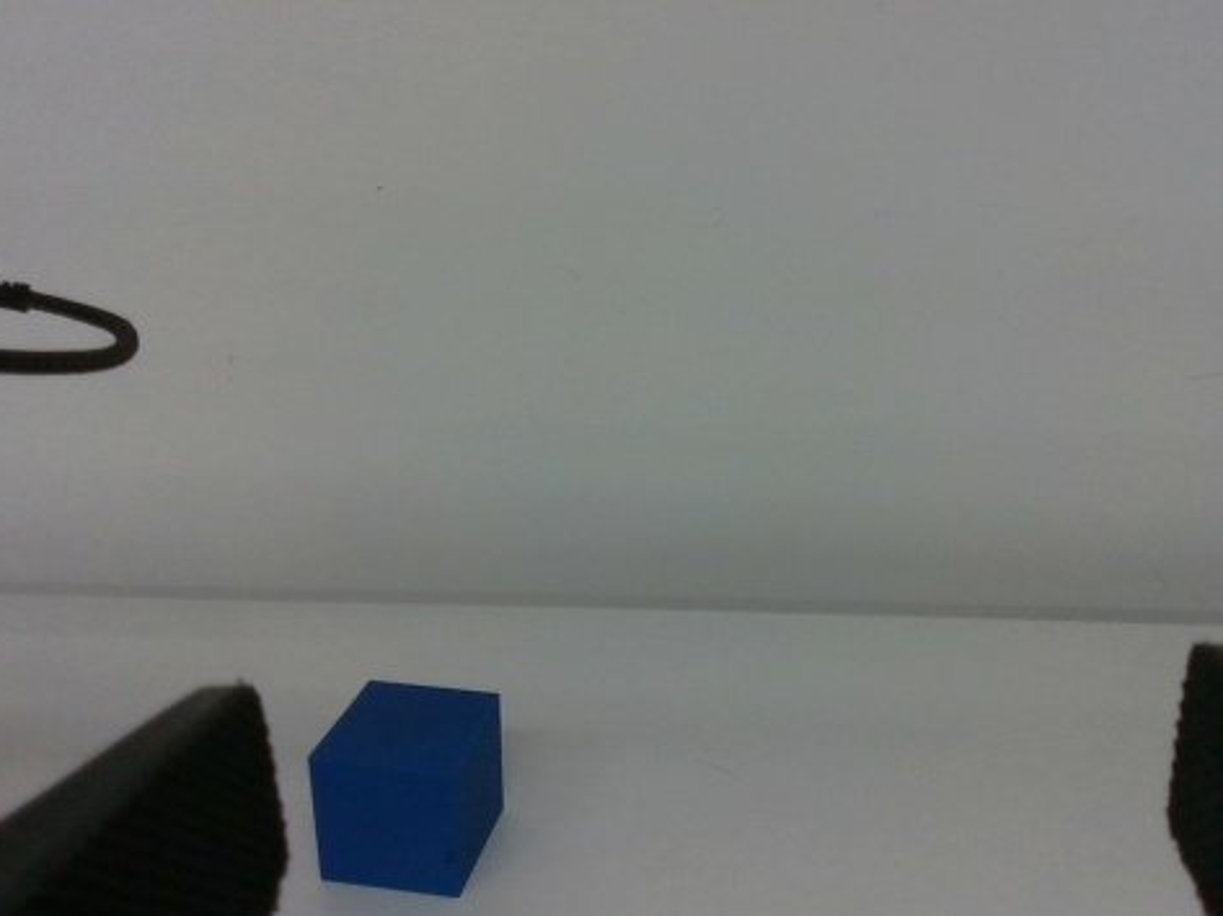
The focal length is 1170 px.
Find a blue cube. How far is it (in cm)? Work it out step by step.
Position in the image: (409, 754)
Edges: (312, 778), (502, 798)
Span in pixels = √((502 − 312)² + (798 − 778)²) = 191 px
Actual span ≈ 7.1 cm
Depth = focal length × actual span ÷ span in pixels = 1170 × 7.1 ÷ 191 = 43.5 cm
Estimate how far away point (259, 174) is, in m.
0.57
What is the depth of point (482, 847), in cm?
42.7
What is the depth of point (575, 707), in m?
0.52
